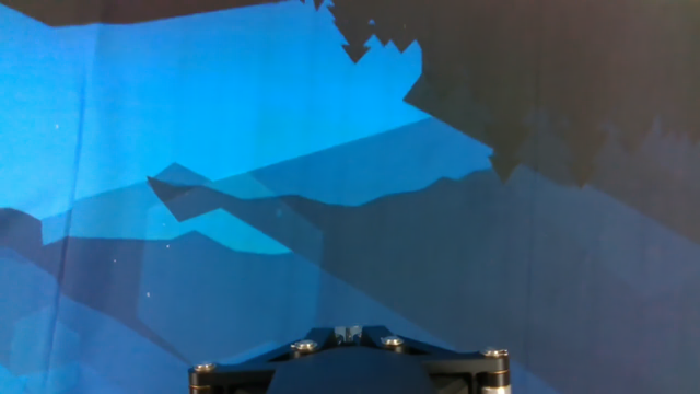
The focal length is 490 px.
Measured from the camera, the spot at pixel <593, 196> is 461 millimetres away.
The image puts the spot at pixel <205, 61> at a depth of 481 millimetres.
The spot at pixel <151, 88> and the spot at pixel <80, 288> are 203 millimetres apart.
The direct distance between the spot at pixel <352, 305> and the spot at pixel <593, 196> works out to 246 millimetres.
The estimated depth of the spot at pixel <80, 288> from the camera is 472 millimetres.
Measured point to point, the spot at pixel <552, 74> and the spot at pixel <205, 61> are 333 millimetres apart.
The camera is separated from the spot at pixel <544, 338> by 455 millimetres.
